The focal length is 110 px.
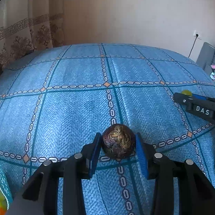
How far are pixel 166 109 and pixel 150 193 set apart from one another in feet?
0.448

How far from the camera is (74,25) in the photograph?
73.1cm

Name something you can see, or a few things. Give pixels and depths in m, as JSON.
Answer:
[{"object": "dark purple fruit", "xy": [118, 141], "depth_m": 0.104}]

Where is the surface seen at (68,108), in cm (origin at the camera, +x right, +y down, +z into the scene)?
(-6.0, 0.1, 15.5)

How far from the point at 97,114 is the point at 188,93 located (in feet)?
0.572

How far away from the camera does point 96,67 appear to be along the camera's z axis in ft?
0.754

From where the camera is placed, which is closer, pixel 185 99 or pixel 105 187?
pixel 105 187

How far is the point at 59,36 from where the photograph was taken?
747mm

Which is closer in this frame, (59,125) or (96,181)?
(96,181)

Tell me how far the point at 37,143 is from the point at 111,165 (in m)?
0.100

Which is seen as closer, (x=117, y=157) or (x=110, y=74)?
(x=117, y=157)

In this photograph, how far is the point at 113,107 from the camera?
16.3 centimetres

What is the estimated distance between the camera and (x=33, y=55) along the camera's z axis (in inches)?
11.84

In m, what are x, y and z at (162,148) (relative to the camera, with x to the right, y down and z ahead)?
(0.074, 0.055, 0.123)

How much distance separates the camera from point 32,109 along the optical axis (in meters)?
0.148

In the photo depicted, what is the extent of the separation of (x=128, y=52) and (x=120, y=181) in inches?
13.59

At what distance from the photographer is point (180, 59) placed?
12.78 inches

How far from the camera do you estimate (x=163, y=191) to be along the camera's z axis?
40mm
